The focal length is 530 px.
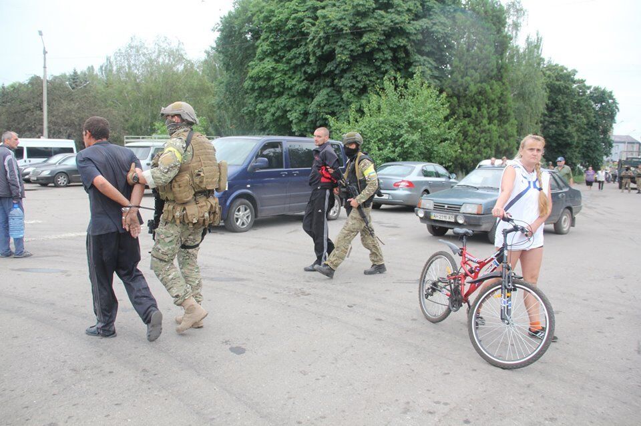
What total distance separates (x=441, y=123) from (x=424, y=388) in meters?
22.1

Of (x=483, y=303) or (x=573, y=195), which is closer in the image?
(x=483, y=303)

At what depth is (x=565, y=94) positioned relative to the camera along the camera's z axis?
55188mm

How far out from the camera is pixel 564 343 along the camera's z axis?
15.4 feet

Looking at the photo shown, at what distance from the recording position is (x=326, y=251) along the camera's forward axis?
7.20m

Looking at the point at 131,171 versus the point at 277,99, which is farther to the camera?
the point at 277,99

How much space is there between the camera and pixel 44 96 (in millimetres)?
30891

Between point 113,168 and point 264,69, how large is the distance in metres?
27.3

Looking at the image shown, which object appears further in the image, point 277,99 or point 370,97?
point 277,99

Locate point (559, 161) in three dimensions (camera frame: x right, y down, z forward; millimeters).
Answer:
(8435, -1817, 18562)

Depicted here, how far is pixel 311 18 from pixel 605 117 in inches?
1995

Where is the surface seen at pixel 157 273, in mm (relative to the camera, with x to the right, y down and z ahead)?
(-1410, 527, 4555)

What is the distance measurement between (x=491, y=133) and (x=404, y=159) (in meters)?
10.7

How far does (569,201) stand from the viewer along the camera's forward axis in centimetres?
1172

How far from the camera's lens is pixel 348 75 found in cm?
2791

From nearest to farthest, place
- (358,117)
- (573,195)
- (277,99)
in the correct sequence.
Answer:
(573,195)
(358,117)
(277,99)

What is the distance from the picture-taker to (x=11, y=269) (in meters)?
7.04

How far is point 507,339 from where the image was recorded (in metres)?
4.57

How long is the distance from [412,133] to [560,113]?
39242 mm

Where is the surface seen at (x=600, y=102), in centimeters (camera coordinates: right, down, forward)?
(3479, -1377, 6525)

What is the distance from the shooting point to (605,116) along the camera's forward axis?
213ft

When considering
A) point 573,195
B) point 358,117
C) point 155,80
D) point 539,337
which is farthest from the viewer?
point 155,80

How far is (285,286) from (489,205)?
5.06 meters
